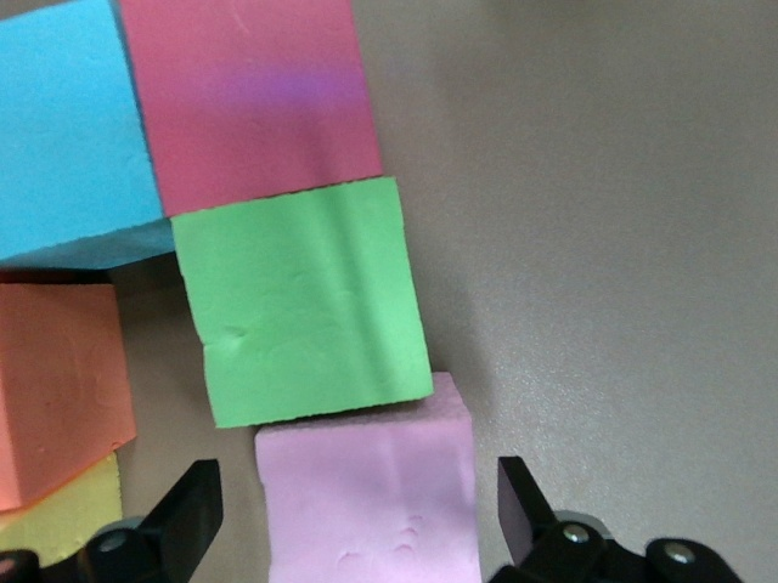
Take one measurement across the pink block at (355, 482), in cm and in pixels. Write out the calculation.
Real span ≈ 5.6 cm
Endpoints: (262, 487), (474, 476)
Apparent span = √((474 - 262)² + (487 - 476)²) = 212 px
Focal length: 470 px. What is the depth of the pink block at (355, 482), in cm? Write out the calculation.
Depth = focal length × real span / apparent span = 470 × 5.6 / 212 = 12.4 cm
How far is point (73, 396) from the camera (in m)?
0.15
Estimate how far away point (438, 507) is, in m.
0.12
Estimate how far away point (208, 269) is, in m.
0.12
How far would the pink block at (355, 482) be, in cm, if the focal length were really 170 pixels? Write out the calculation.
Depth = focal length × real span / apparent span = 170 × 5.6 / 212 = 4.5 cm
